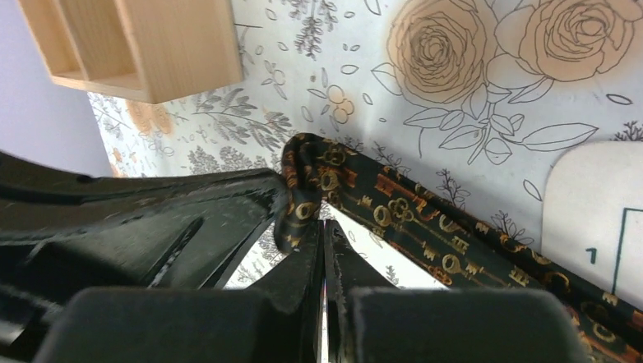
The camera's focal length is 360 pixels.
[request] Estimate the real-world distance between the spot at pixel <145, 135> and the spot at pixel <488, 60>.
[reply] around 30.4 centimetres
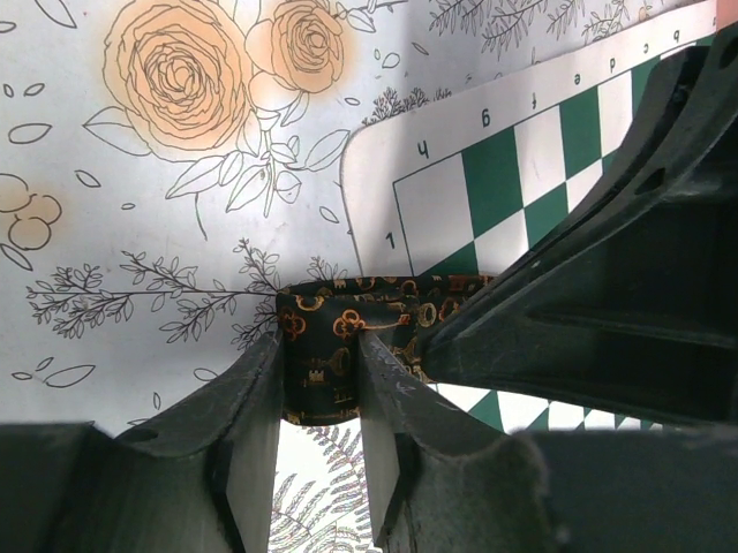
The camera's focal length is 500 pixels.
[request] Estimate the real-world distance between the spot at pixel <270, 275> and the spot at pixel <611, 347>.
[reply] around 10.1 centimetres
